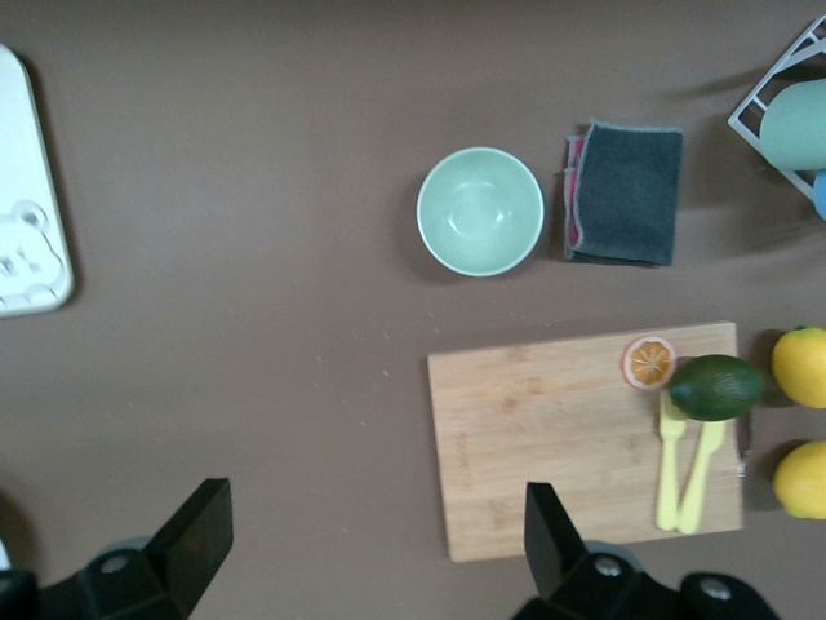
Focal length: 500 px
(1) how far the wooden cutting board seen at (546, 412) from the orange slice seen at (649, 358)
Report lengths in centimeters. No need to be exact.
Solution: 12
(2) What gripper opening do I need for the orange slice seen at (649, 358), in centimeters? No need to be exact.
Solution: 6
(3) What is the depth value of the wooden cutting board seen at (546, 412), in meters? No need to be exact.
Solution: 0.54
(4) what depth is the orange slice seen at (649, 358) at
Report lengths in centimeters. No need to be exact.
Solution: 53
